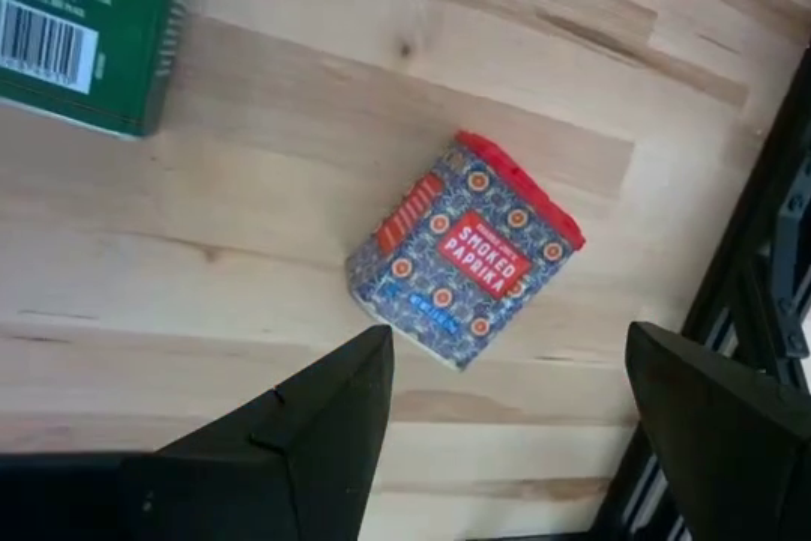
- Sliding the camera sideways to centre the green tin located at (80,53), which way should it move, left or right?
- left
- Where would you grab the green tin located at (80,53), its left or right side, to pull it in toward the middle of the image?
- right
